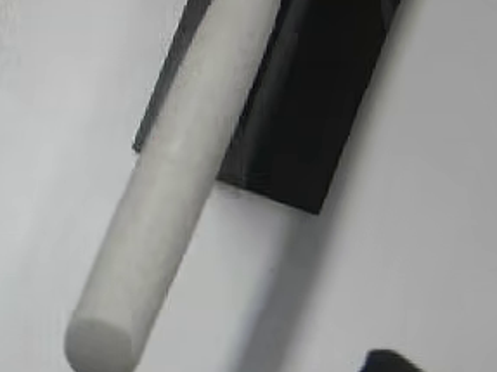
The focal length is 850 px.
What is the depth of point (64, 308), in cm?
34.9
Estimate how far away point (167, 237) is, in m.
0.20
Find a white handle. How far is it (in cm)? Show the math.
Position in the image: (156, 217)
Endpoints: (159, 113), (227, 141)
Apparent size = sqrt((227 - 159)**2 + (141 - 113)**2) = 74 px
Actual size ~ 1.7 cm
Distance = focal length * actual size / apparent size = 850 * 1.7 / 74 = 19.5 cm
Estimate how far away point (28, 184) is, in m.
0.35
